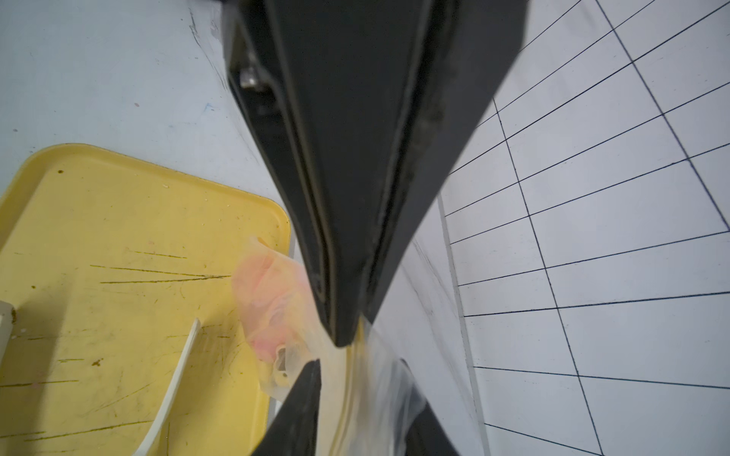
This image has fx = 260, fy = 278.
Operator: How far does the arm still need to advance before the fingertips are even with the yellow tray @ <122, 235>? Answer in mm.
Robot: The yellow tray @ <122, 235>: 138 mm.
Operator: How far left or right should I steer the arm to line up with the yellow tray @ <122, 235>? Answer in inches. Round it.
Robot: Roughly 8 in left for the yellow tray @ <122, 235>.
